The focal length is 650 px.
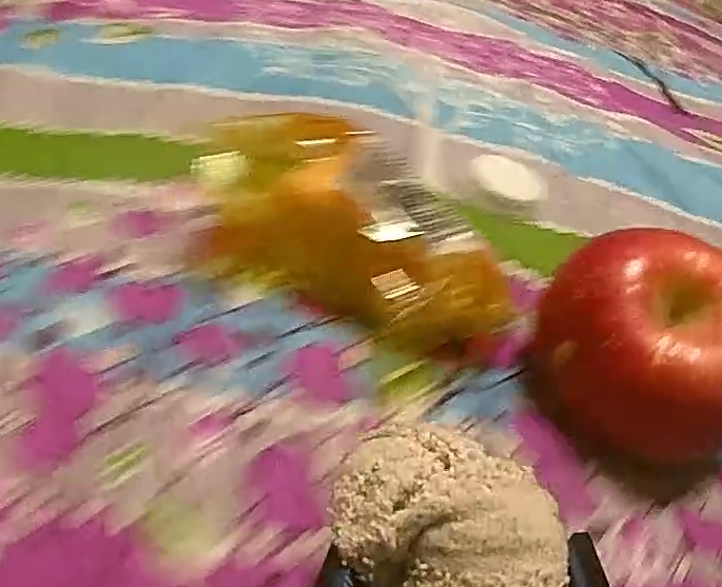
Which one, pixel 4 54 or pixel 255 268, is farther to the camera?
pixel 4 54

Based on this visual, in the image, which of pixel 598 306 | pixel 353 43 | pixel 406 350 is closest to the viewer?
pixel 598 306

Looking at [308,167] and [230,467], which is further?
[308,167]

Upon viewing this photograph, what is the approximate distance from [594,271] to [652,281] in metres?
0.018

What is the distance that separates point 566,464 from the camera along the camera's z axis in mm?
181

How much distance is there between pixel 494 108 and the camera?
0.379 m

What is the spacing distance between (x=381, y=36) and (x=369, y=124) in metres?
0.147

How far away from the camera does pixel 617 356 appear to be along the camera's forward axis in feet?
0.562

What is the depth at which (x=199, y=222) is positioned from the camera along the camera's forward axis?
9.51 inches

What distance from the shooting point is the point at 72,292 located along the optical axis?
0.206m

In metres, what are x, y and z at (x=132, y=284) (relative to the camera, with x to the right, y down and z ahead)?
(-0.078, -0.005, 0.212)

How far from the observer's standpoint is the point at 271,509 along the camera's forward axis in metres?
0.155

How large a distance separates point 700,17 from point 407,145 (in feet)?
2.913

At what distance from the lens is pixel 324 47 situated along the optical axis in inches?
15.83

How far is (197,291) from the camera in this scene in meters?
0.213

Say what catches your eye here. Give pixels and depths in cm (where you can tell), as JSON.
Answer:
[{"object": "small white disc", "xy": [508, 179], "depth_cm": 30.1}, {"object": "orange-tinted clear wrapper", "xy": [351, 233]}, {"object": "red apple", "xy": [657, 338], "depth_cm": 16.9}]

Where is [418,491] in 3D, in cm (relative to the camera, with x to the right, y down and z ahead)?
(0.9, 3.1, 9.7)

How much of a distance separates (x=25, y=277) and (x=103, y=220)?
0.041 m
